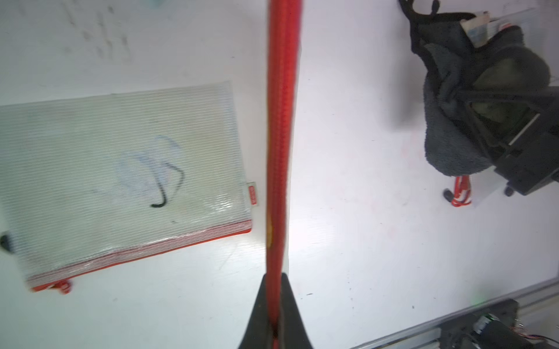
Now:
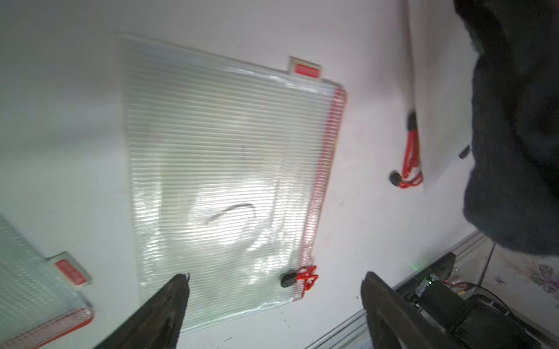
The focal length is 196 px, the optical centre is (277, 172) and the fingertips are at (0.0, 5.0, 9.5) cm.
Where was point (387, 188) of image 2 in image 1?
[442, 201]
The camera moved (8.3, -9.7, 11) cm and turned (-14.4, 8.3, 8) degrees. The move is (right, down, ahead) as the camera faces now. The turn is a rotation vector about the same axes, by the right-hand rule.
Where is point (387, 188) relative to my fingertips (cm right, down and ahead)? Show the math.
In image 1: (442, 201)
Lens distortion: small
With the camera's turn undone = (442, 201) rotated by (14.4, -8.3, -8) degrees = (398, 132)
Parallax in y = 132 − 188 = -56 px
Pixels from centre = 132 − 172 = -40 px
Depth = (focal length × move down − pixels from centre × move ahead) / parallax = (196 × (-9.7) − (-40) × 11) / (-56) = (-1901.2 − (-440)) / (-56) = -1461.2 / (-56) = 26.1 cm
Right of the camera ≈ 14.8 cm
Down from the camera ≈ 2.0 cm
Offset = (right, down, depth) − fingertips = (14.8, 2.0, 26.1) − (0.0, 5.0, 9.5) = (14.8, -3.0, 16.6) cm
Between the fingers? no
